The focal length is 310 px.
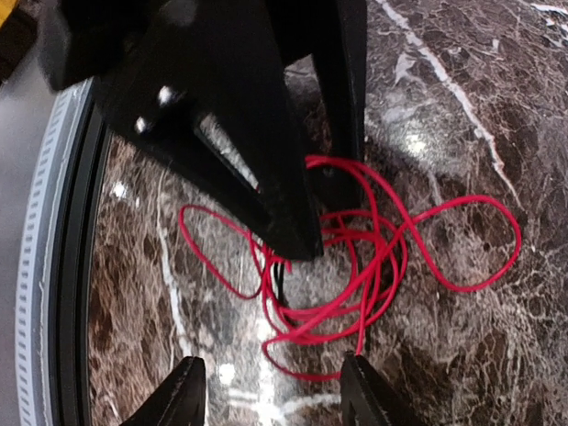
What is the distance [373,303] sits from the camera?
117mm

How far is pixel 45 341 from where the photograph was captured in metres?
0.18

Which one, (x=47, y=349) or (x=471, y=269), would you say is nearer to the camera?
(x=471, y=269)

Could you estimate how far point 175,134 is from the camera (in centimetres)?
9.4

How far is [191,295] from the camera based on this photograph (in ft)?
0.49

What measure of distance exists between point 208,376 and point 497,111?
0.513 feet

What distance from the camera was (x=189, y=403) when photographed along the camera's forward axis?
0.07m

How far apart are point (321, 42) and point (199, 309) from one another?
12.7cm

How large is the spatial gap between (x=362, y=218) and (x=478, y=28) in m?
0.13

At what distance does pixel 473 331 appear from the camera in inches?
4.01

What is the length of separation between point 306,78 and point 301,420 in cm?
16.6

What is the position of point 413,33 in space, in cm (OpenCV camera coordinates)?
(7.1, -9.7, 14.2)

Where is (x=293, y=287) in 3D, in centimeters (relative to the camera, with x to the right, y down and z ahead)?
(0.4, 3.2, 13.2)

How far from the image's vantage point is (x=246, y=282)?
0.14 metres

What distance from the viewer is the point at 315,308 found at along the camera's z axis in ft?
0.41

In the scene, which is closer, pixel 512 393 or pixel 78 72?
pixel 78 72

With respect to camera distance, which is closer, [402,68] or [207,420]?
[207,420]

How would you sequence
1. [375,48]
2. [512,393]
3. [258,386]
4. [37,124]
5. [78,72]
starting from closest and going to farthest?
[78,72], [512,393], [258,386], [375,48], [37,124]

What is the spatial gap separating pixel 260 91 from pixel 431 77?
112mm

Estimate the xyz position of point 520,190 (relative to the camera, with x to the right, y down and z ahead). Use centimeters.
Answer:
(10.0, -0.9, 10.7)

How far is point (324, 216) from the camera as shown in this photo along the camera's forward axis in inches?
5.22

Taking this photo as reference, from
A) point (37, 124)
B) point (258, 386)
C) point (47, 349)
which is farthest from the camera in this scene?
point (37, 124)

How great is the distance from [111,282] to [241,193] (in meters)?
0.13
